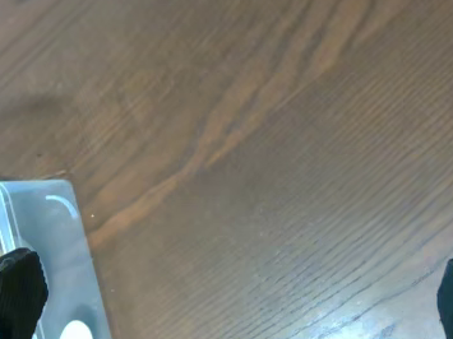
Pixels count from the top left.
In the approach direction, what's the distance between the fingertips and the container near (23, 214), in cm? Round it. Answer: approximately 19 centimeters
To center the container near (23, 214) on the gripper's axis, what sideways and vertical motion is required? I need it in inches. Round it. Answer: 6 inches to the left; 4 inches down
